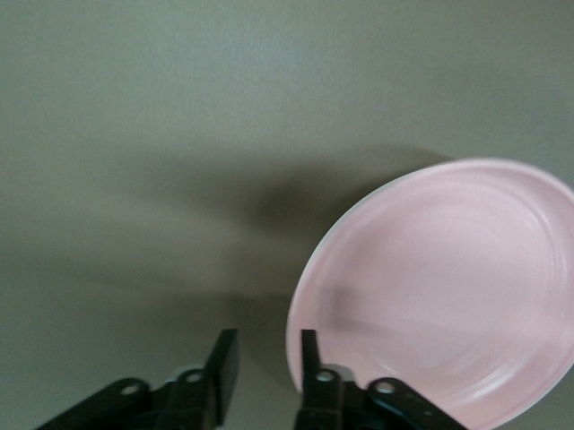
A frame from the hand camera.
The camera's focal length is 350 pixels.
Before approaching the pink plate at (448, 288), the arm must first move 113 millimetres right and 12 millimetres up.
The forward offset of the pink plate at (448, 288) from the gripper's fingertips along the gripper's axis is 62 millimetres.
